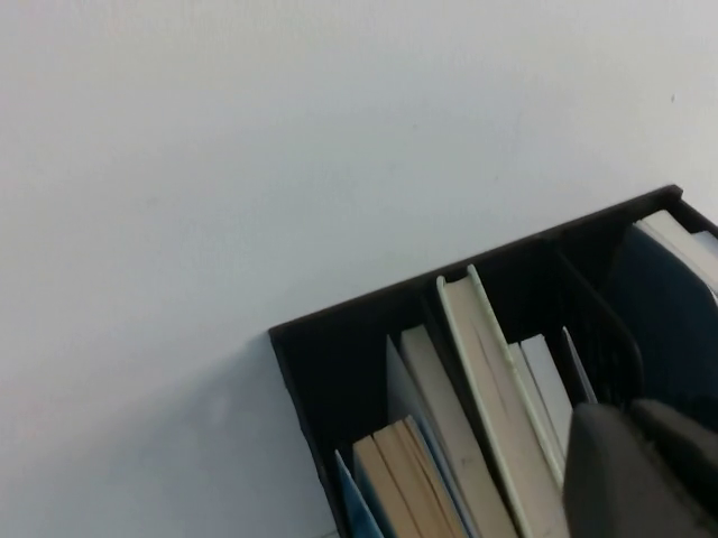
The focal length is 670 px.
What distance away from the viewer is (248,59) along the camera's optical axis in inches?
10.67

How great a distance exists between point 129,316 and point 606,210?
0.268 metres

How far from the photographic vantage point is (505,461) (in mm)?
298

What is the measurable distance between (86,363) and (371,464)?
0.154m

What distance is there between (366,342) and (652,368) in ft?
0.578

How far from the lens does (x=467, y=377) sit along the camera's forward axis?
32.9cm

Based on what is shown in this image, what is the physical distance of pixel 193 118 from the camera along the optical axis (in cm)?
27.9

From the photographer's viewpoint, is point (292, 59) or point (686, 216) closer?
point (292, 59)

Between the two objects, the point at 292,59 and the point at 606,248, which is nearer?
the point at 292,59

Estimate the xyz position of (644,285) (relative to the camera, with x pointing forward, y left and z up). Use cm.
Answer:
(40.4, -16.9, -0.8)

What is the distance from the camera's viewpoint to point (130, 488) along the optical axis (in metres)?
0.422

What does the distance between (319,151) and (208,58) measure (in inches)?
2.56

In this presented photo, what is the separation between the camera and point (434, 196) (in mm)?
345

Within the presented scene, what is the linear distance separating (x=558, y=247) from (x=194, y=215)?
0.664 ft

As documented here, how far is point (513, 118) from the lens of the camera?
0.330 metres

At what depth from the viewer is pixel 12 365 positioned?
1.087 ft

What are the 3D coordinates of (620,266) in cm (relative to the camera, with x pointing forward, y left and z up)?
(41.6, -16.0, 0.3)

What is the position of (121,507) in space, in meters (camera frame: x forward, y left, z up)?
(0.432, 0.152, -0.150)

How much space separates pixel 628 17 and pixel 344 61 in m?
0.138

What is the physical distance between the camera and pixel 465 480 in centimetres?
31.8

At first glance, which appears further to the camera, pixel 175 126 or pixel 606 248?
pixel 606 248
